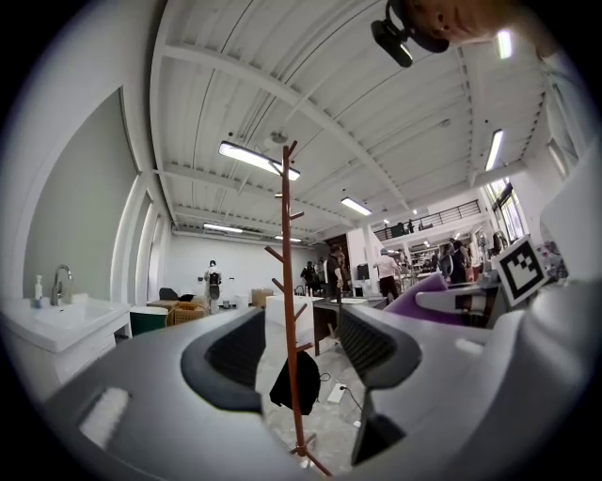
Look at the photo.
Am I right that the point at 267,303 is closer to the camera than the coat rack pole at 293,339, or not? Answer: no
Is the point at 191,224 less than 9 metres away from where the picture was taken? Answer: yes
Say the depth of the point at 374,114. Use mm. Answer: Around 1320 millimetres.
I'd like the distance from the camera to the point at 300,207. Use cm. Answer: About 341.4 centimetres from the camera.
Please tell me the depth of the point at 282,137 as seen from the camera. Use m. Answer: It's about 1.336 metres away.
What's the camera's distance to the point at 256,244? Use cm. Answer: The camera is 533.4 centimetres from the point at 256,244.
